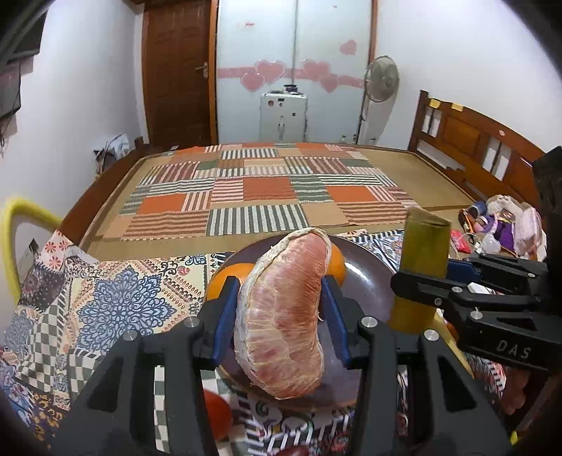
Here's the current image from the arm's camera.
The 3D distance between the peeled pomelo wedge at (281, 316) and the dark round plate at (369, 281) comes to 15.0 centimeters.
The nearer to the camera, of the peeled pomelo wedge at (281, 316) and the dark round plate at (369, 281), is the peeled pomelo wedge.
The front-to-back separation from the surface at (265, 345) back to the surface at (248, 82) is 150.6 centimeters.
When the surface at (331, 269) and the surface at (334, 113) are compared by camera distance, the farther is the surface at (334, 113).
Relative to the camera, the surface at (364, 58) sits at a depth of 153.2 centimeters.
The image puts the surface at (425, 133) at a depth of 121.0 centimeters.
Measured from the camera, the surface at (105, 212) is 61.4 centimeters away.
